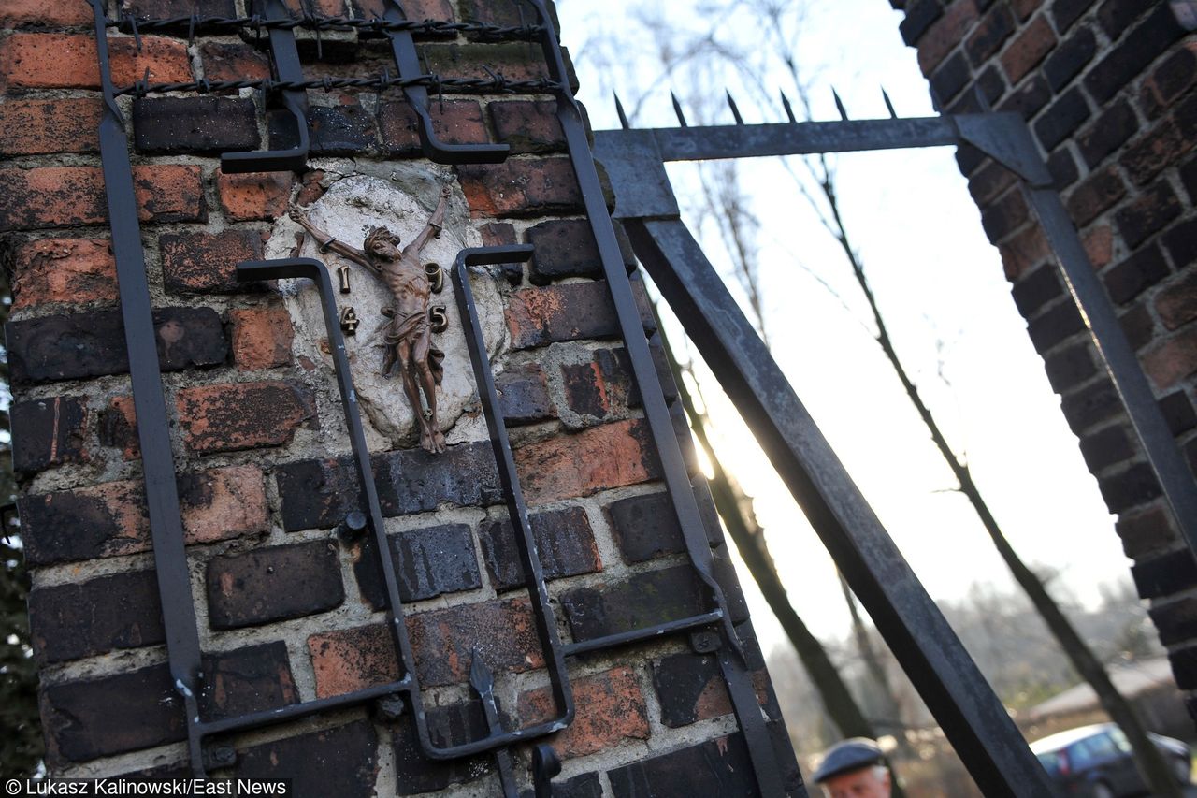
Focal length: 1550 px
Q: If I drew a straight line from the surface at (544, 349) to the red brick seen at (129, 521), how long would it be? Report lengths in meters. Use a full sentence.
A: The distance of the surface at (544, 349) from the red brick seen at (129, 521) is about 0.47 m.
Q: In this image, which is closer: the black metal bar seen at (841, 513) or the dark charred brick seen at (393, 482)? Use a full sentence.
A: In the depth comparison of the black metal bar seen at (841, 513) and the dark charred brick seen at (393, 482), the closer one is the dark charred brick.
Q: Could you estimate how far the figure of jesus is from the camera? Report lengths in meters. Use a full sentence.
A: The camera depth at the figure of jesus is 1.60 m.
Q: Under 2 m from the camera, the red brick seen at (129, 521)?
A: Yes
